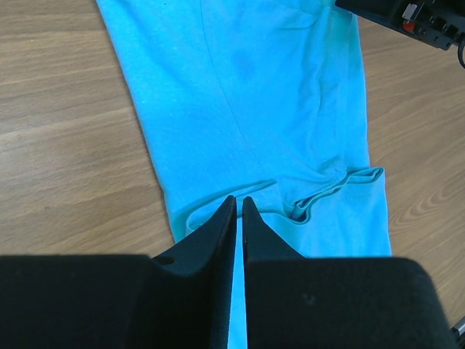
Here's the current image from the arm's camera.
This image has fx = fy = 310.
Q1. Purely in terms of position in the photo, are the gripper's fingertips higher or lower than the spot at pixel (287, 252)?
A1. higher

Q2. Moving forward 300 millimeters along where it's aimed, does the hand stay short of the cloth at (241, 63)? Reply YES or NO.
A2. NO

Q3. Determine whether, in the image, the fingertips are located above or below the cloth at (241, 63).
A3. below

